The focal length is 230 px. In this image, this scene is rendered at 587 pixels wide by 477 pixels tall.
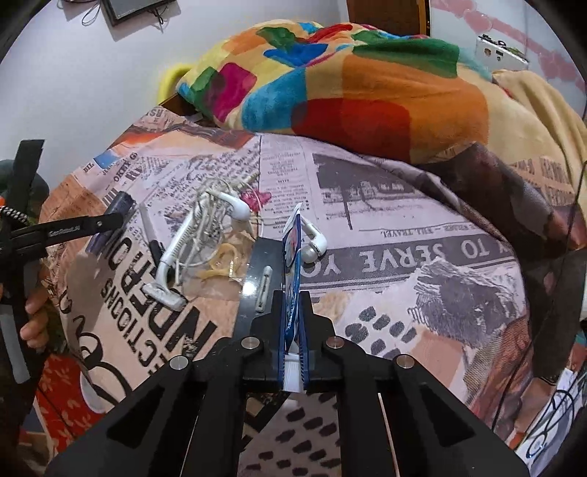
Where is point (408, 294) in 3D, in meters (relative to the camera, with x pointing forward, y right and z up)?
(0.126, 0.078, -0.033)

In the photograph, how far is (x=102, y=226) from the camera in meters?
0.177

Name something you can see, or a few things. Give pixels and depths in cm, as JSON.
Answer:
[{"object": "colourful patchwork blanket", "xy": [330, 84], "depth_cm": 23.7}, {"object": "white earbud", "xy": [315, 243], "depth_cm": 14.8}, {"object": "flat black glossy card", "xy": [253, 278], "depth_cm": 14.4}, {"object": "pink scrap", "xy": [256, 198], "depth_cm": 19.4}, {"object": "white razor", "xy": [172, 264], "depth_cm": 15.6}]

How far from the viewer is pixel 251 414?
0.106 m

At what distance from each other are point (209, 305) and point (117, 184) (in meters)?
0.313

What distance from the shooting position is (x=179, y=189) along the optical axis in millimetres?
232

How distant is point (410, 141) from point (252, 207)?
184mm

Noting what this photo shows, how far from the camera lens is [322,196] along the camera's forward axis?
18.2cm

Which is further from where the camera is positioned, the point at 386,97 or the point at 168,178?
the point at 168,178

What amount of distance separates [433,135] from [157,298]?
302mm

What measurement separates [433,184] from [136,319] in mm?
295

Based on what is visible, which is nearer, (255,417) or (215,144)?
(255,417)

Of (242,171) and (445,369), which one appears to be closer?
(445,369)

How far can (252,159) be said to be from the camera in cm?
22.8

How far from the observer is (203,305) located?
15.2cm

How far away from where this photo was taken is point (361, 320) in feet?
0.413

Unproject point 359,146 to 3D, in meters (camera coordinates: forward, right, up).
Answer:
(0.250, 0.089, 0.118)

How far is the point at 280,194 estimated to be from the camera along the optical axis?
0.191 meters
